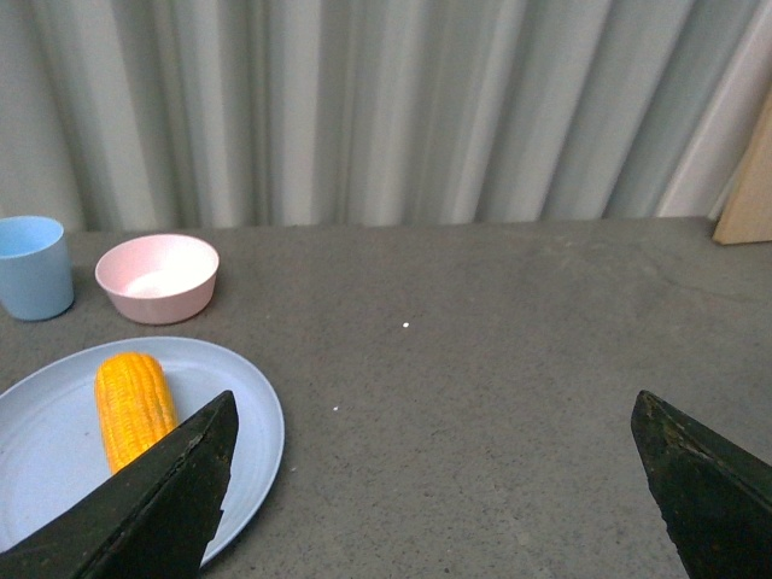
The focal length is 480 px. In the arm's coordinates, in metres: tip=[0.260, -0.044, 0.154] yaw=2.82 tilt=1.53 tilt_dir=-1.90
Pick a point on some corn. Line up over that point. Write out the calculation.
Corn: pixel (135, 404)
Going straight down, the gripper lands: below the picture
Gap right in the picture ≈ -0.170 m
Gap up in the picture ≈ 0.175 m
Picture right, in the arm's axes = (cos(yaw), sin(yaw)) = (cos(2.82), sin(2.82)) = (-0.949, 0.316)
Picture up, in the arm's axes = (-sin(yaw), cos(yaw)) = (-0.316, -0.949)
Move = gap right × picture right + gap up × picture up = -0.170 × (-0.949, 0.316) + 0.175 × (-0.316, -0.949) = (0.106, -0.220) m
Target = tip + move = (0.260, -0.044) + (0.106, -0.220) = (0.366, -0.264) m
Distance to move = √(0.106² + (-0.220)²) = 0.244 m
Lined up before the move (within 0.02 m)? 0.244 ≥ 0.02, so no
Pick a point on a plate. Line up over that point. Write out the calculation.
Plate: pixel (52, 452)
Going straight down, the gripper lands: below the picture
Gap right in the picture ≈ -0.232 m
Gap up in the picture ≈ 0.161 m
Picture right, in the arm's axes = (cos(yaw), sin(yaw)) = (cos(2.82), sin(2.82)) = (-0.949, 0.316)
Picture up, in the arm's axes = (-sin(yaw), cos(yaw)) = (-0.316, -0.949)
Move = gap right × picture right + gap up × picture up = -0.232 × (-0.949, 0.316) + 0.161 × (-0.316, -0.949) = (0.169, -0.226) m
Target = tip + move = (0.260, -0.044) + (0.169, -0.226) = (0.429, -0.270) m
Distance to move = √(0.169² + (-0.226)²) = 0.282 m
Lined up before the move (within 0.02 m)? 0.282 ≥ 0.02, so no
